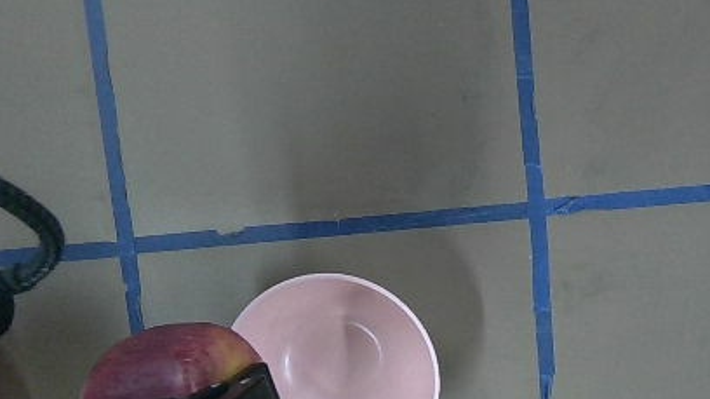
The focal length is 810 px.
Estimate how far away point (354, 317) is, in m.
0.486
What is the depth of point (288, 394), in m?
0.491
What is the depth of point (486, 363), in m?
0.491
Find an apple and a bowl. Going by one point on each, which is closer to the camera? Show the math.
Apple: pixel (167, 361), depth ≈ 29.9 cm
Bowl: pixel (348, 356), depth ≈ 48.9 cm
Depths: 29.9 < 48.9
Closer to the camera: apple
